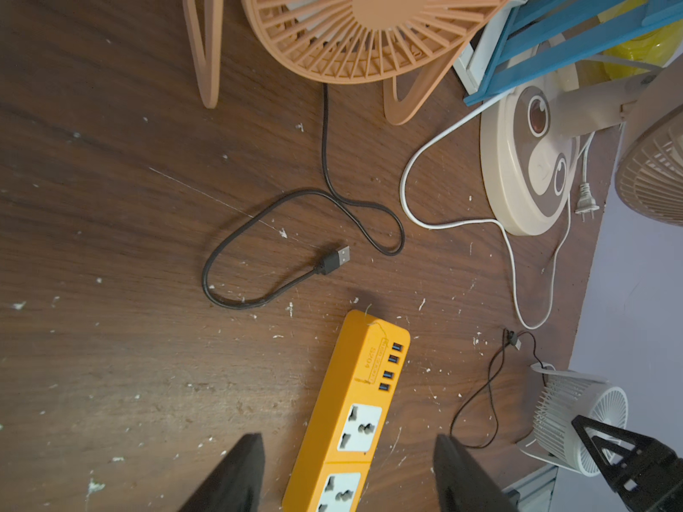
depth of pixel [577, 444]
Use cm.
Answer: Pixel [577, 444] sits about 33 centimeters away.
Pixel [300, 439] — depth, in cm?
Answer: Roughly 22 centimeters.
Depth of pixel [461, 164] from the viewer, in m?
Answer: 0.30 meters or so.
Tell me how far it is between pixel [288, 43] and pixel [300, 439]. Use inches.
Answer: My estimate is 10 inches.
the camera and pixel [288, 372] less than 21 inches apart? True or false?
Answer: true
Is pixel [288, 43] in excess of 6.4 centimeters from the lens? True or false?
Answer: true
